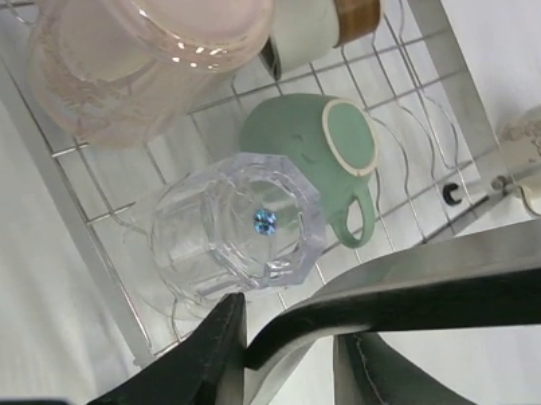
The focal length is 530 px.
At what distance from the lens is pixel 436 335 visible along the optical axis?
485mm

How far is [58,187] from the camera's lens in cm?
33.0

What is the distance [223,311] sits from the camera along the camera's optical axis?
0.423 feet

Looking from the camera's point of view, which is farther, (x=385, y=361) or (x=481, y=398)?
(x=481, y=398)

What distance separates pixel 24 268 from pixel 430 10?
476 mm

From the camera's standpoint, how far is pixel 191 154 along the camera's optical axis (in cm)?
38.3

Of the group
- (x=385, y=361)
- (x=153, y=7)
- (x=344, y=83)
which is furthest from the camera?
(x=344, y=83)

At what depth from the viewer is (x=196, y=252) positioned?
25.8cm

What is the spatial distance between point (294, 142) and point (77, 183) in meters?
0.141

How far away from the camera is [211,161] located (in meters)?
0.390

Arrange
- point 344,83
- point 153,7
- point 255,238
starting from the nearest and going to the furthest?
point 153,7 → point 255,238 → point 344,83

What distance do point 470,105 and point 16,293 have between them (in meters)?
0.489

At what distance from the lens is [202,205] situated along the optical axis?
25.8cm

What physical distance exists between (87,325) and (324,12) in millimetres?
247

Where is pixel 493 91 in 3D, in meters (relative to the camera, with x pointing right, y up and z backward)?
(0.263, 0.130, -0.620)

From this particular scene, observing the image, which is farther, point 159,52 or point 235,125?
point 235,125

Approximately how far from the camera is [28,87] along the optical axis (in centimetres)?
33.3

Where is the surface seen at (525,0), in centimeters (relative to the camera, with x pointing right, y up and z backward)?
(34.1, 26.9, -70.7)

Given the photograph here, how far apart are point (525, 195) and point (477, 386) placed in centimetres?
22.1

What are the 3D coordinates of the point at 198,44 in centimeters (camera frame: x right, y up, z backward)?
(-2.9, 6.3, -21.6)

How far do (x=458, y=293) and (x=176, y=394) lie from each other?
0.049 metres

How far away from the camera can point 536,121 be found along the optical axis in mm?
564

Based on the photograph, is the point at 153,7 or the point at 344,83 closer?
the point at 153,7
